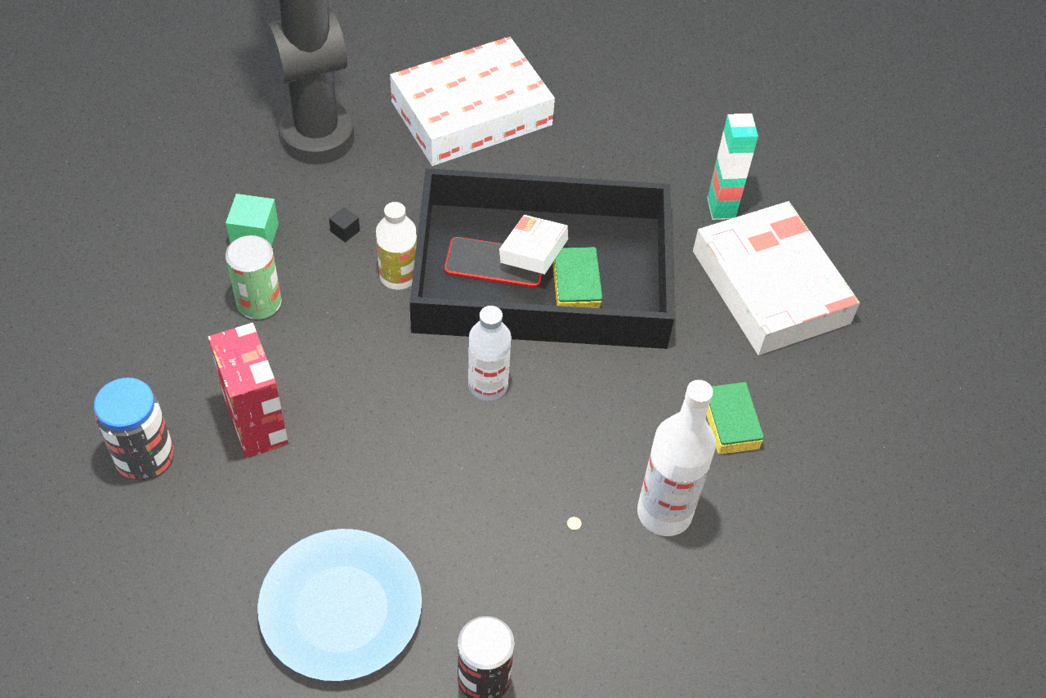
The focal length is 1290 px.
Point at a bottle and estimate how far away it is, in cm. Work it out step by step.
Pixel: (489, 355)
Edges: (469, 352), (509, 353)
Size in pixels = sqrt((509 - 469)^2 + (353 - 352)^2) = 40 px
True size ≈ 5.5 cm
Distance from the camera = focal length * true size / size in pixels = 1290 * 5.5 / 40 = 177.4 cm
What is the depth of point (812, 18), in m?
2.35
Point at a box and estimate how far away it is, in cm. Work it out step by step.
Pixel: (249, 390)
Edges: (225, 398), (274, 381)
Size in pixels = sqrt((274 - 225)^2 + (398 - 381)^2) = 52 px
True size ≈ 6.6 cm
Distance from the camera = focal length * true size / size in pixels = 1290 * 6.6 / 52 = 163.7 cm
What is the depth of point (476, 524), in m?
1.73
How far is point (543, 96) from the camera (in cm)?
211.2
